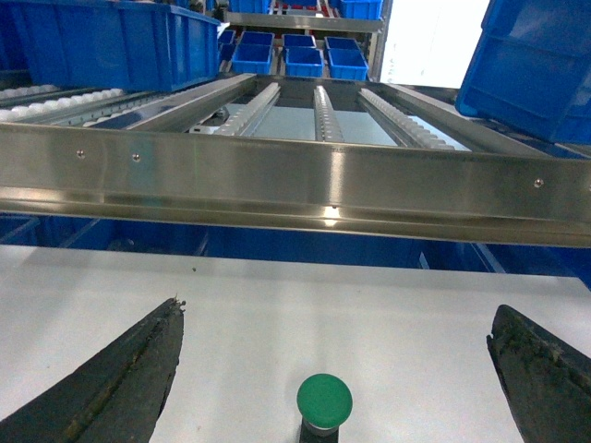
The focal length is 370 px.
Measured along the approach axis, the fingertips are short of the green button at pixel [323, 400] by 0.081 meters.
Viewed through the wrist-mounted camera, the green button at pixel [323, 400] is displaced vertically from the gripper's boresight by 0.155 meters down.
